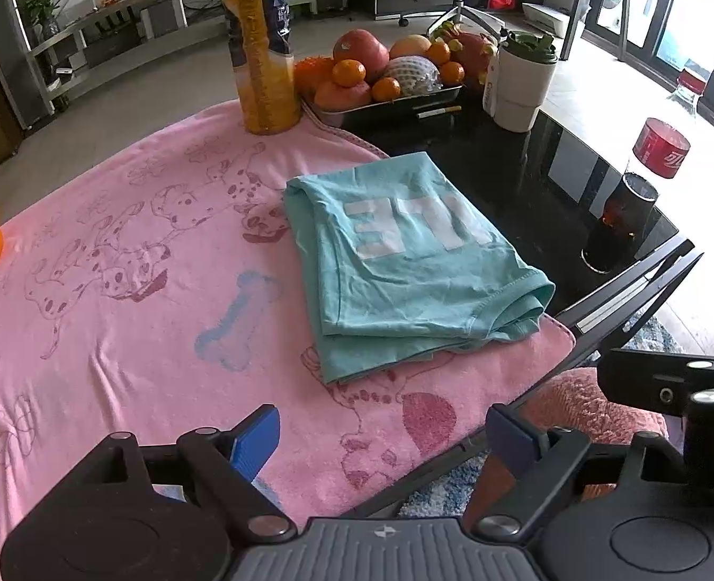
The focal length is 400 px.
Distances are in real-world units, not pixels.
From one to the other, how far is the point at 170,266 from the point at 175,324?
82mm

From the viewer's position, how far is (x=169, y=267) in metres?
0.422

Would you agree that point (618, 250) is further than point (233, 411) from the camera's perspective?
Yes

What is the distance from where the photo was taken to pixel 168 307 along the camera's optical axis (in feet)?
1.279

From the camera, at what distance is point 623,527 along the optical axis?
1.92 inches

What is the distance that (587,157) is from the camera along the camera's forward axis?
53.5 centimetres

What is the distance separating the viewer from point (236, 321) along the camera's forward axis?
0.377 meters

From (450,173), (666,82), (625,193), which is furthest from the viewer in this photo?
(666,82)

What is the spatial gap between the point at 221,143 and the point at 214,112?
0.109m

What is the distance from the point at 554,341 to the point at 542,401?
73mm

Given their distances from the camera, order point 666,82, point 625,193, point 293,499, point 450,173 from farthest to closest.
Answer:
1. point 666,82
2. point 450,173
3. point 625,193
4. point 293,499

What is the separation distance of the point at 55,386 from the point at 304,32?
2.195 metres

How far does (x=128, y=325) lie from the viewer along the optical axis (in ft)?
1.242

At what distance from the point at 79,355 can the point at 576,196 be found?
655mm

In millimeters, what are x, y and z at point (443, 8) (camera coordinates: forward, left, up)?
(1980, -496, 1785)

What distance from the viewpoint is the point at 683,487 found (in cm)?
5.4

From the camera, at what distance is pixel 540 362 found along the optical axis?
1.074 feet

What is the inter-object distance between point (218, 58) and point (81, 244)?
1.802m

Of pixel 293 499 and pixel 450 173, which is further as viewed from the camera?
pixel 450 173

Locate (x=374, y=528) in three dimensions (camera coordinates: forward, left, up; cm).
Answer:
(5.9, -0.2, -4.1)

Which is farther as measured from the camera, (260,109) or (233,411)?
(260,109)

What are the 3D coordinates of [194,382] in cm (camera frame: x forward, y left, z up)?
(34.0, 15.3, -8.3)

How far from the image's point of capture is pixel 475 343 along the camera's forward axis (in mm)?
339
